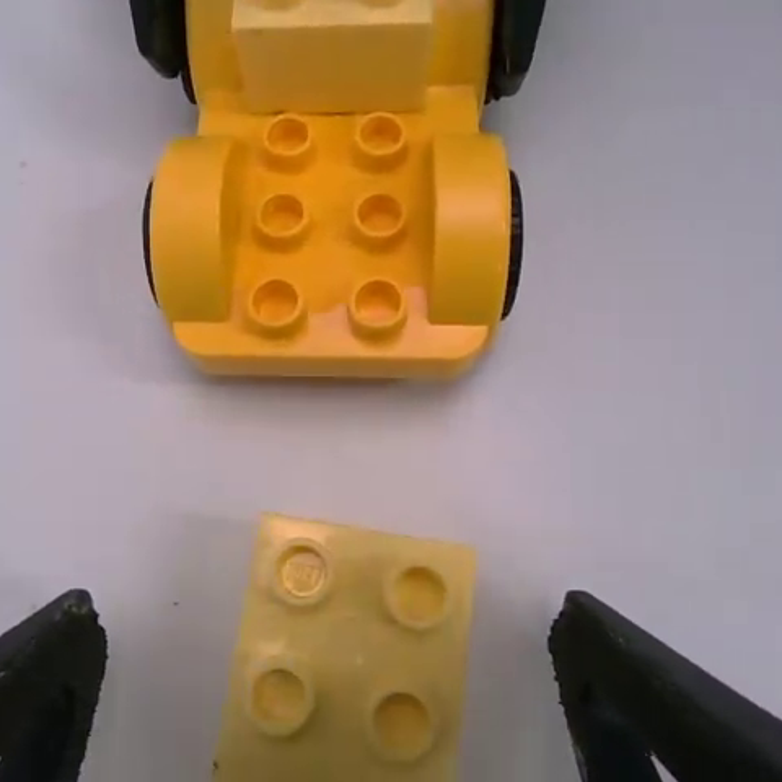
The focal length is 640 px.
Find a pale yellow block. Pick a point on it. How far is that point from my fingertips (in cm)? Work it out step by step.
Where the fingertips would meet: pixel (323, 627), depth ≈ 9.5 cm
Pale yellow block: pixel (311, 56), depth ≈ 10.5 cm
Forward = object depth - fingertip depth = 10.5 - 9.5 = 1.0 cm
Right of the fingertips ≈ -0.2 cm
Down from the fingertips ≈ -9.1 cm
Distance = sqrt(forward^2 + right^2 + down^2) = sqrt(1.0^2 + (-0.2)^2 + (-9.1)^2) = 9.2 cm
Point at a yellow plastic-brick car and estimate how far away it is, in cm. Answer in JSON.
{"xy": [333, 228], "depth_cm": 10.8}
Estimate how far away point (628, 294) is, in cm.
12.4
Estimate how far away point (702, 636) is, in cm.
10.4
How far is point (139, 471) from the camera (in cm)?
11.8
